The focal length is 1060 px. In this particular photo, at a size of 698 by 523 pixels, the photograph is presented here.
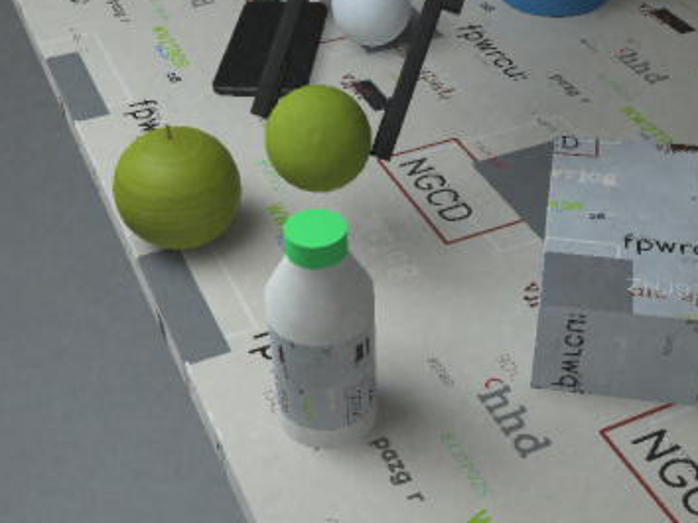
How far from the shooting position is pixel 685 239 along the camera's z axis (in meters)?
0.59

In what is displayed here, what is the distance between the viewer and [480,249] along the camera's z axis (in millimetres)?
689

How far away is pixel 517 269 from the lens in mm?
672

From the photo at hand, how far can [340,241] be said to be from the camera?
1.631 feet

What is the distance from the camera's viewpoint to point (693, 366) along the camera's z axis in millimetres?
557

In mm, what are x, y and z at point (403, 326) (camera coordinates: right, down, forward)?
(33, 39, 635)

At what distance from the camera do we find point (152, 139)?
66.7 cm

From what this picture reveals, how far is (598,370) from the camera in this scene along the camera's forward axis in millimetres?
572

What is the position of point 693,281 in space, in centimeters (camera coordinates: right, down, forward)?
(18.4, 1.1, 56.0)

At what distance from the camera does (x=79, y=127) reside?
819mm

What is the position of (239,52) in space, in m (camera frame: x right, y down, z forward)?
(-0.089, -0.172, 0.886)

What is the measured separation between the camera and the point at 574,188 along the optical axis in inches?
24.73

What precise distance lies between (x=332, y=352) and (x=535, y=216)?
249 mm

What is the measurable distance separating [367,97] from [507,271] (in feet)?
0.76

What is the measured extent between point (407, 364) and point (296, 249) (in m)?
0.14
